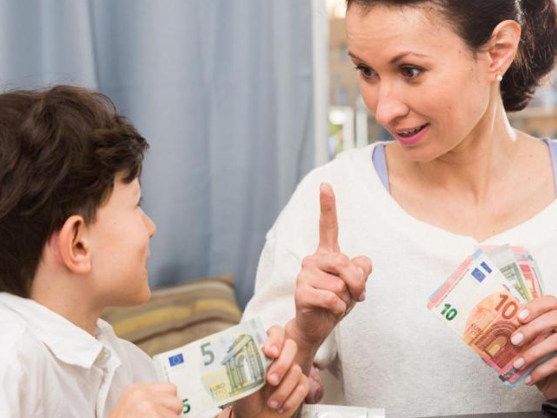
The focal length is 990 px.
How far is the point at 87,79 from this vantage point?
110 inches

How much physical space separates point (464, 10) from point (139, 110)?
55.8 inches

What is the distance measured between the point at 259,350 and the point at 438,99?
1.91ft

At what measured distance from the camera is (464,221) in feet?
5.83

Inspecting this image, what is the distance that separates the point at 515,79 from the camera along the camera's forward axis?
1905 millimetres

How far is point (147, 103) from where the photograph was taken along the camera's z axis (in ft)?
9.36

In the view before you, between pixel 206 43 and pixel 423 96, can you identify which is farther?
pixel 206 43

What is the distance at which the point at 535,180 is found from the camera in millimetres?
1830

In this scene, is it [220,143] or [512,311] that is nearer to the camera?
[512,311]

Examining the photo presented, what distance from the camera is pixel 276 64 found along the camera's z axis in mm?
2884

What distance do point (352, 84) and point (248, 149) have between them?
0.48 metres

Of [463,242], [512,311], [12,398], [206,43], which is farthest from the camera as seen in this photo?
[206,43]

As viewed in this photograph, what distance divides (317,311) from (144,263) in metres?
0.27

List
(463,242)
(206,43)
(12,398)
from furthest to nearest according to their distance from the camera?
(206,43) > (463,242) > (12,398)

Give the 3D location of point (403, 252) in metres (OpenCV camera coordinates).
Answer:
(0.22, 0.08, 1.74)

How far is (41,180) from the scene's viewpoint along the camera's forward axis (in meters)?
1.25

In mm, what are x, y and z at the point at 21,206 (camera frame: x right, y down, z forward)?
(-326, -3, 1254)

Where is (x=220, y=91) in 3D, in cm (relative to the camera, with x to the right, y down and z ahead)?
(-17, -35, 292)

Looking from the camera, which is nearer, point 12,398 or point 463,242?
point 12,398

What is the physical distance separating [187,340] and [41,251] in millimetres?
1252

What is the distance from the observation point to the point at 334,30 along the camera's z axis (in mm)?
3143

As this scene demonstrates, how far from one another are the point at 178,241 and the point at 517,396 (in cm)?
139

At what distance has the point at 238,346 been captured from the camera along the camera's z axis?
1.25m
